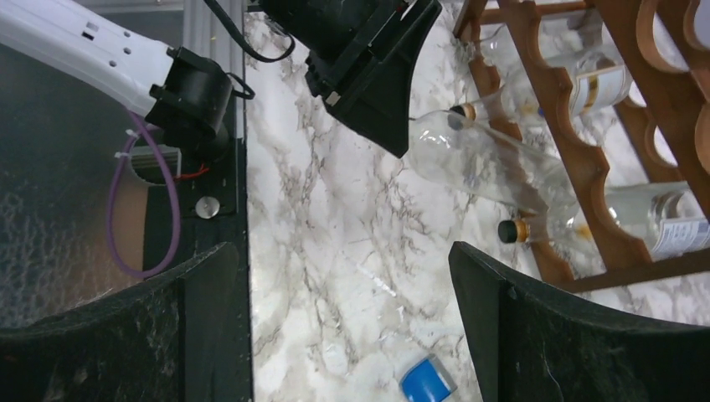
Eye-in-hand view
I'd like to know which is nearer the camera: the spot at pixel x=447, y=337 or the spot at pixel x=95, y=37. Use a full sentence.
Depth-wise, of the spot at pixel x=447, y=337 and the spot at pixel x=95, y=37, the nearer is the spot at pixel x=95, y=37.

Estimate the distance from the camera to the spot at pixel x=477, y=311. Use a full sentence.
Relative to the camera, the spot at pixel x=477, y=311 sits at a depth of 11.6 cm.

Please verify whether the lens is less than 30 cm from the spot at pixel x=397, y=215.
No.

